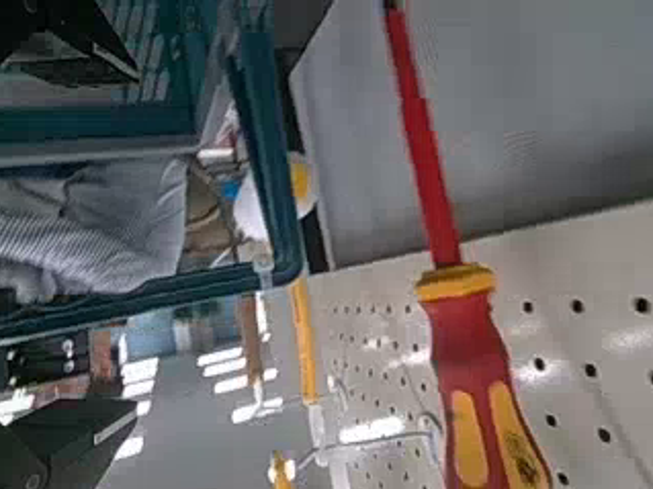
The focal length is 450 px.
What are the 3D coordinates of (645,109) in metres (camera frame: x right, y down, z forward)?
(0.134, -0.057, 0.179)

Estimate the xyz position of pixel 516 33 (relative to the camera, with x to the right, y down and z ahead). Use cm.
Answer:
(10.3, -11.5, 23.6)

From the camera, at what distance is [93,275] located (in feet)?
3.191

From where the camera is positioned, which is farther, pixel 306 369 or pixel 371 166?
pixel 371 166

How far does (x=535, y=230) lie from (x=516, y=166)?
56 mm

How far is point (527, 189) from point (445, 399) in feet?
0.516

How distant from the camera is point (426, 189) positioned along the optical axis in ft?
0.451

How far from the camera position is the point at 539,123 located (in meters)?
0.230

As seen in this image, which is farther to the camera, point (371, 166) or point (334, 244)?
point (334, 244)

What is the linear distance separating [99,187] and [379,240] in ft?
3.307

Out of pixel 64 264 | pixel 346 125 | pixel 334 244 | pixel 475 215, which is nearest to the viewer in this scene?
pixel 475 215

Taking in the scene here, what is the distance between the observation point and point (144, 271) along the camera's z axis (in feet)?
3.504

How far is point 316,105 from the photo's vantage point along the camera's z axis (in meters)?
0.505

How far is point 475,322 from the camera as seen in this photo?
0.127 meters

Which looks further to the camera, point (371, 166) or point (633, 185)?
point (371, 166)

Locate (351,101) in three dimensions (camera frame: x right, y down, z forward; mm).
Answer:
(24, -137, 426)

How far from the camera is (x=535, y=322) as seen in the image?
0.215 metres

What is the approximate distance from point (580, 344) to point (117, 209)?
3.947 ft

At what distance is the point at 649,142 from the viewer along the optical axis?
0.179m

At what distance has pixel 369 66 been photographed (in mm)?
387

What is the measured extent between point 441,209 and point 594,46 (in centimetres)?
13.2

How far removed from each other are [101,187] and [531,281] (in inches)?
47.17

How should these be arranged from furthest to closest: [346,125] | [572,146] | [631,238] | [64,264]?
[64,264]
[346,125]
[572,146]
[631,238]
